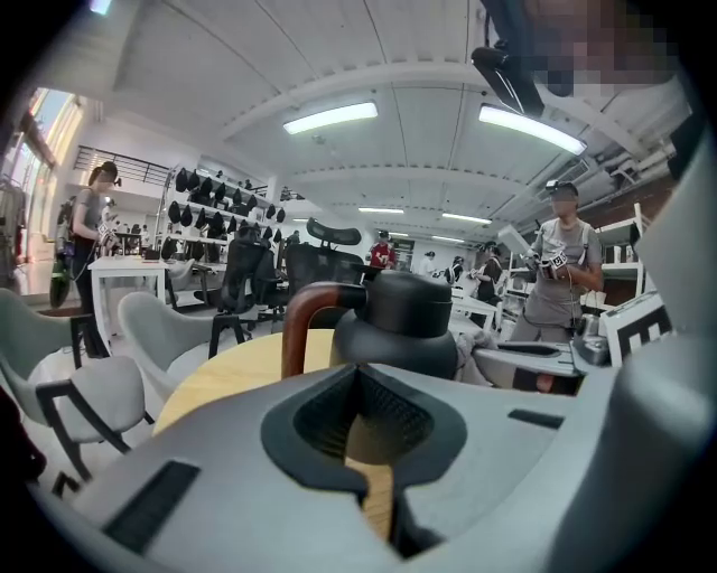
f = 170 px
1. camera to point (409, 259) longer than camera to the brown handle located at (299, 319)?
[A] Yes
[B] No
[A] Yes
